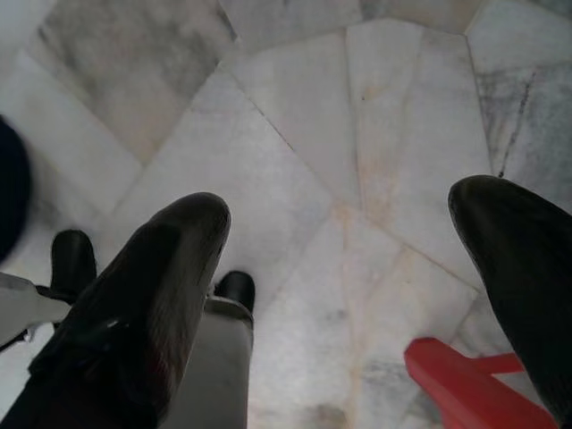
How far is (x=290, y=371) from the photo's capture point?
25.51 inches

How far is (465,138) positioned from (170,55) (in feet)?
1.82

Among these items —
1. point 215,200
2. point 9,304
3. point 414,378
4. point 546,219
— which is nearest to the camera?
point 546,219

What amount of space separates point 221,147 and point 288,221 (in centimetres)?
17.7

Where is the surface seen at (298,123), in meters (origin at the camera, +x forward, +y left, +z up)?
(0.648, -0.021, 0.154)

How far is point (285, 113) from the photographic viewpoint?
647mm

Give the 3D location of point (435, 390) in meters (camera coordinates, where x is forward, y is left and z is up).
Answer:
(0.543, -0.225, -0.275)

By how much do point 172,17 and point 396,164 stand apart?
48.0 centimetres

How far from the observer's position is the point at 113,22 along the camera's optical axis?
0.63 m

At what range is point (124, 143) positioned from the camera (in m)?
0.63

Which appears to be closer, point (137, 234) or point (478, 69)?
point (137, 234)

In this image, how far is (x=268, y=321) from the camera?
64.5 centimetres

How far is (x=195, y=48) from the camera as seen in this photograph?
63.8 cm

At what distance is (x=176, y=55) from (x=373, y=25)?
359 millimetres

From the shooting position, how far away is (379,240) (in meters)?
0.65

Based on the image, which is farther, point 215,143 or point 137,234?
point 215,143

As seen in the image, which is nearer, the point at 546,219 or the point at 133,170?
the point at 546,219

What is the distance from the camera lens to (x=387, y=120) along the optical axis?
0.66 m

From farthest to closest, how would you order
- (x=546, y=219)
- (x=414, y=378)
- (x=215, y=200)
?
(x=414, y=378), (x=215, y=200), (x=546, y=219)

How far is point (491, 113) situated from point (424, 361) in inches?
18.17

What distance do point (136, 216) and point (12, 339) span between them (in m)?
0.26

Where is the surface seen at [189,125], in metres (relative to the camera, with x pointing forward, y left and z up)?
(0.639, 0.173, 0.149)

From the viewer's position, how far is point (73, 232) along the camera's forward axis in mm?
617
